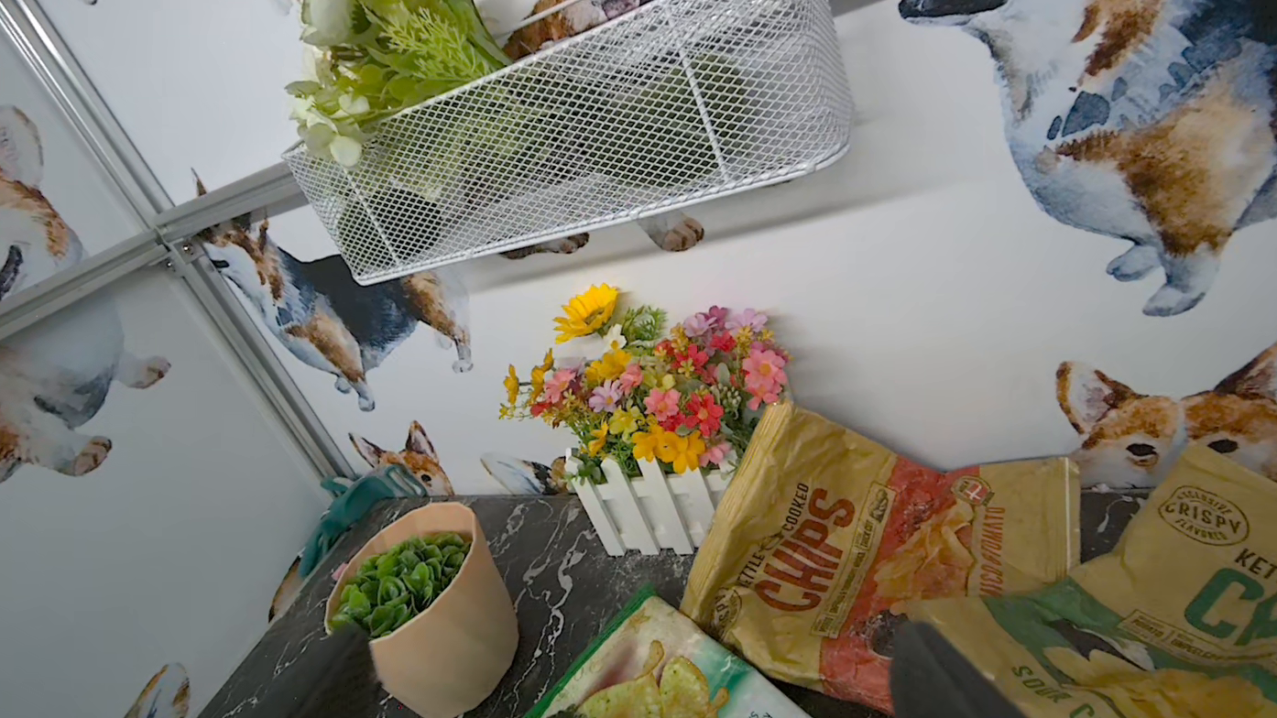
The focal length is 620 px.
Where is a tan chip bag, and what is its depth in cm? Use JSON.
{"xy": [846, 533], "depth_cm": 51.8}
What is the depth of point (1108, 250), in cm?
42.8
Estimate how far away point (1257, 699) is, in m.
0.308
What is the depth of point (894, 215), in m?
0.470
